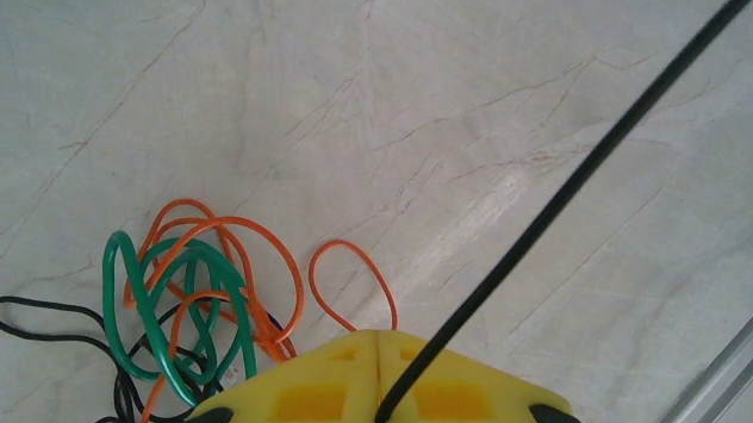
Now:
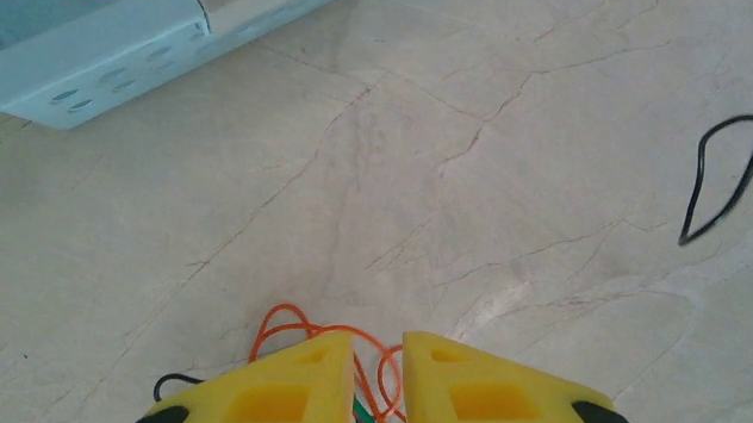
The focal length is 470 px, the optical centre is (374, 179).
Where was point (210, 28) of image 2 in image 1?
out of view
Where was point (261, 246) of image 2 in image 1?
[150, 118]
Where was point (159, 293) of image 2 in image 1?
[30, 184]
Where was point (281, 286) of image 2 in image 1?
[183, 164]
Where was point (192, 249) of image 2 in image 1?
[63, 129]
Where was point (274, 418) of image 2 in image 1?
on the gripper
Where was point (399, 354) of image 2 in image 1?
[337, 230]
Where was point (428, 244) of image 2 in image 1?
[359, 102]
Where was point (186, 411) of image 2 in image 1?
on the gripper
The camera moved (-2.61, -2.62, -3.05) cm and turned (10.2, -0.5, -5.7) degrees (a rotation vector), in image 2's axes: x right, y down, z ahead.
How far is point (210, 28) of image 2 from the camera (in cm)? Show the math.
Match in image 1: out of view, so can't triangulate
Depth ≈ 11.2 cm
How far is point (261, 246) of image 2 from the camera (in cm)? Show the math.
Match in image 1: (150, 118)
Lens distortion: small
Without the rotation = (150, 118) rotated by (-10.2, 0.5, 5.7) degrees = (160, 181)
Disparity in x = 160 − 261 = -101 px
Pixels from centre = 160 − 374 = -214 px
Depth = (focal length × move right − pixels from centre × move ahead) ÷ disparity = (470 × (-2.61) − (-214) × (-3.05)) ÷ (-101) = (-1226.7 − 652.7) ÷ (-101) = -1879.4 ÷ (-101) = 18.6 cm
